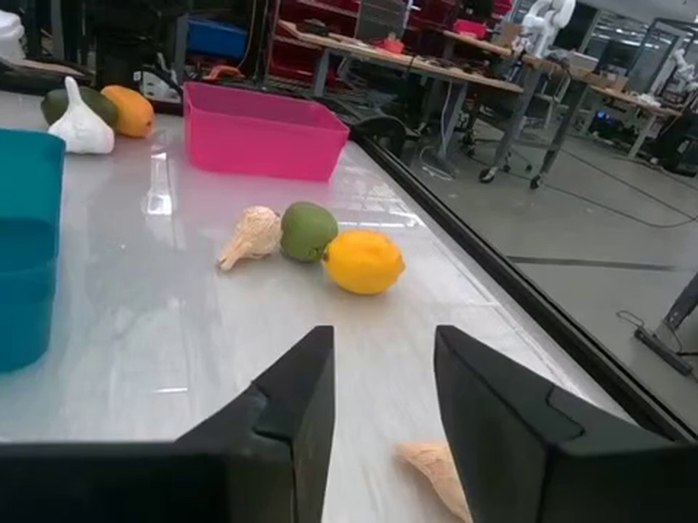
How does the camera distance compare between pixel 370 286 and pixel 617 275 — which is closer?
pixel 370 286

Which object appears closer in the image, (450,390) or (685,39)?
(450,390)

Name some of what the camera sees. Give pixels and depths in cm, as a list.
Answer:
- beige bulb (432, 468): 23.8 cm

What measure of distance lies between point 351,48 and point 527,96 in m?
1.36

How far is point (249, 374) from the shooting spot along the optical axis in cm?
28.1

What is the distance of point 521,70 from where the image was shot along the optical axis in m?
3.57

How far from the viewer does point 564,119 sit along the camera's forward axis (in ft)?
12.28

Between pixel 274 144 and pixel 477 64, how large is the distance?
12.611 feet

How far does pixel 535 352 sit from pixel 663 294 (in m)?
2.87

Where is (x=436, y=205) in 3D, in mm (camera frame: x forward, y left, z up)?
(575, -106, 68)

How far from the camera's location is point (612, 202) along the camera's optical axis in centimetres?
409.4

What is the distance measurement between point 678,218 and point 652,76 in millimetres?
1513

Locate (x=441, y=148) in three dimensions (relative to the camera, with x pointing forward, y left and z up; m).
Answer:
(3.929, -0.762, 0.934)

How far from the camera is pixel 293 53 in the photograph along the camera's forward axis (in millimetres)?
4209

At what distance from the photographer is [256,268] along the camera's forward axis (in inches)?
15.03

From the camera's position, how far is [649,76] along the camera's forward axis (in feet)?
15.17

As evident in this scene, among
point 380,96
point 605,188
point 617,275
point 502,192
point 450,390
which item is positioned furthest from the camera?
point 605,188

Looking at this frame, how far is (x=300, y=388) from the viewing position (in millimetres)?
73
